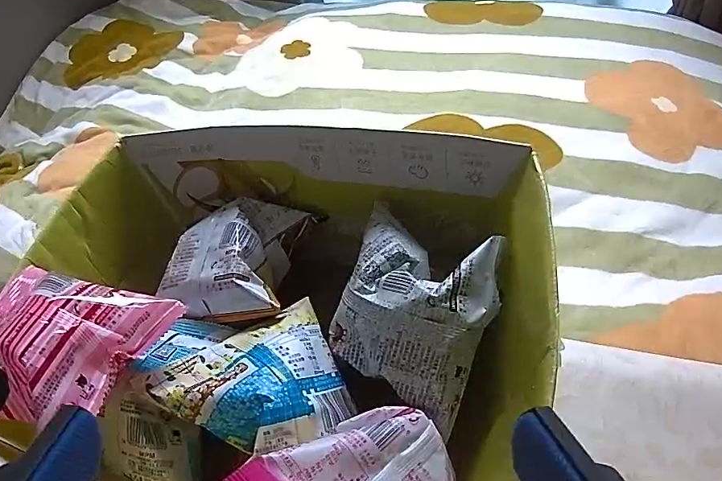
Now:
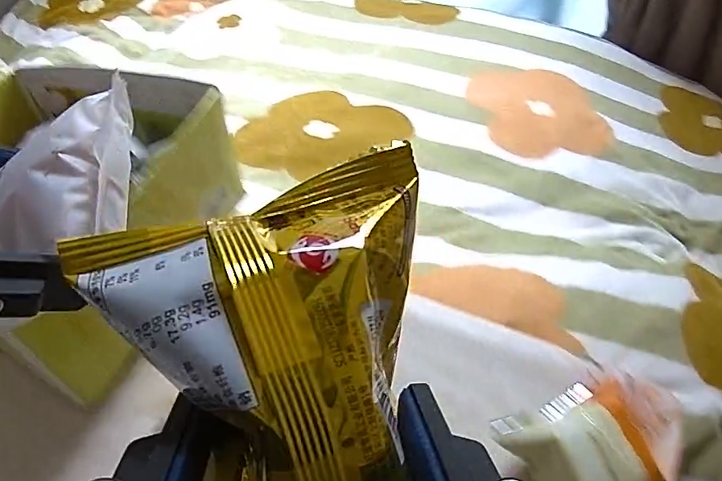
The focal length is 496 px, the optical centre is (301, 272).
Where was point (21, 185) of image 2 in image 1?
moved
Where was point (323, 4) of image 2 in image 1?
[393, 16]
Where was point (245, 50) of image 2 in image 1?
[329, 79]
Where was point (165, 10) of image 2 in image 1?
[210, 48]
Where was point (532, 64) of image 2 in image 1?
[634, 56]
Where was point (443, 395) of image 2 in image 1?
out of view
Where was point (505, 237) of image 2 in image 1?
[691, 257]
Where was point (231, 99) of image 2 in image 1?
hidden
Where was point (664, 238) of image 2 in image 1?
out of view
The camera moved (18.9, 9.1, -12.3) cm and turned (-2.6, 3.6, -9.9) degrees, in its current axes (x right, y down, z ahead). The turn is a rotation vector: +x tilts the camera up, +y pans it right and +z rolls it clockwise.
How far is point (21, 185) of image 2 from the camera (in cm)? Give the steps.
Same point in image 1: it moved, so can't triangulate
Estimated depth ≈ 15.0 cm
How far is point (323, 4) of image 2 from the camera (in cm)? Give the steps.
Same point in image 1: (393, 16)
Lens distortion: too large to triangulate
Estimated depth ≈ 110.3 cm
